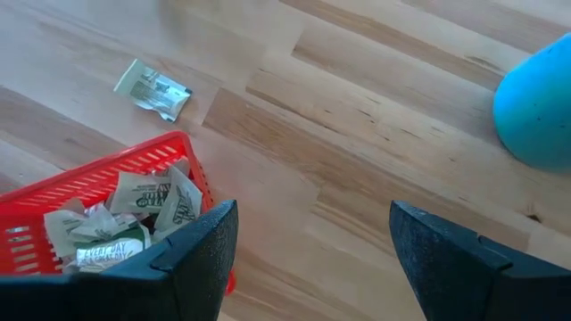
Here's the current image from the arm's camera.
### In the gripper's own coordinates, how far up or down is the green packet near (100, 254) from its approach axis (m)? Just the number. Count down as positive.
0.075

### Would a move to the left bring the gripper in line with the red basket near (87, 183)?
Yes.

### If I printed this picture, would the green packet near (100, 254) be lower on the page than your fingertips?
Yes.

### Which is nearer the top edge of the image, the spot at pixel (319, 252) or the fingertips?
The fingertips.

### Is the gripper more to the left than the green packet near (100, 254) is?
No.

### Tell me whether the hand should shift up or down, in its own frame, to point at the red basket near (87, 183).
down

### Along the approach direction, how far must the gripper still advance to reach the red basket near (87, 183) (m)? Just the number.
0.100

